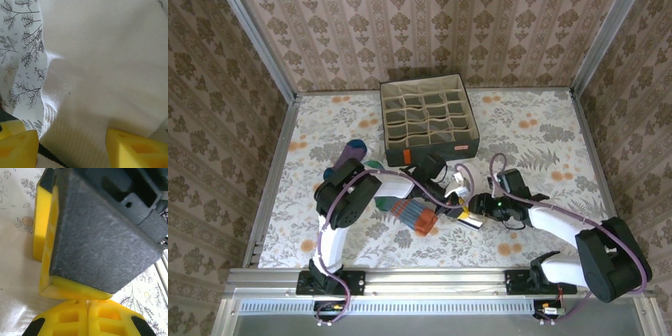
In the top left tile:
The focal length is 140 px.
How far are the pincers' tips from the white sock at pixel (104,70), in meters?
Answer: 0.050
